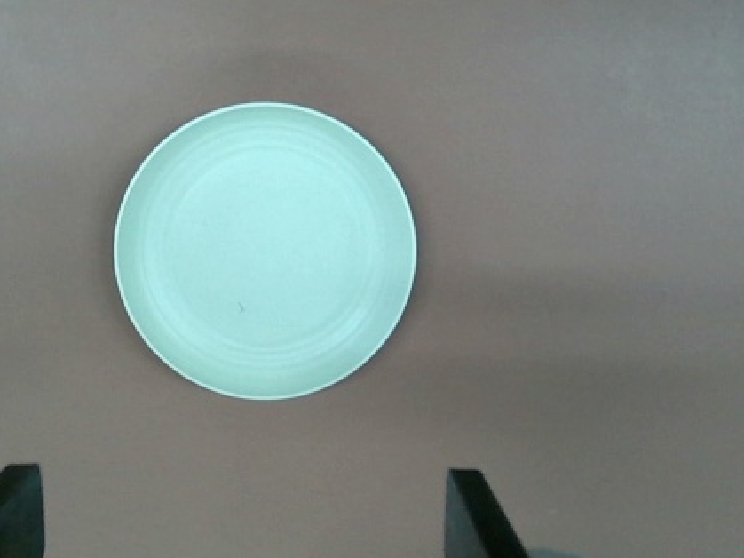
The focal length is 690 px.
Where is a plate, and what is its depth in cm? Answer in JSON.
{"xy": [265, 240], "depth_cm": 52.8}
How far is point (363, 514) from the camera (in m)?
0.564
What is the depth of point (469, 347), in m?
0.549
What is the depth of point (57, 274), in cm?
53.5
